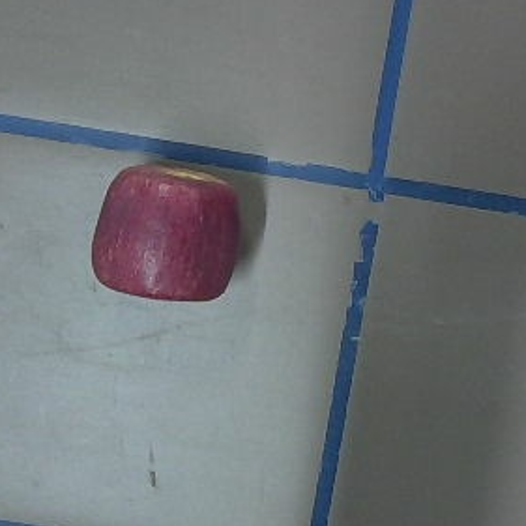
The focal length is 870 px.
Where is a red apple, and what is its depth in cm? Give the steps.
Pixel: (167, 233)
Edge pixels: (98, 224), (239, 243)
Size in the image = sqrt((239 - 98)**2 + (243 - 224)**2) = 142 px
Actual size ~ 7.3 cm
Distance = focal length * actual size / size in the image = 870 * 7.3 / 142 = 44.7 cm
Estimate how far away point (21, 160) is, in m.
0.494
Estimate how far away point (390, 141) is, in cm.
49.3
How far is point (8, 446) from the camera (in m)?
0.516
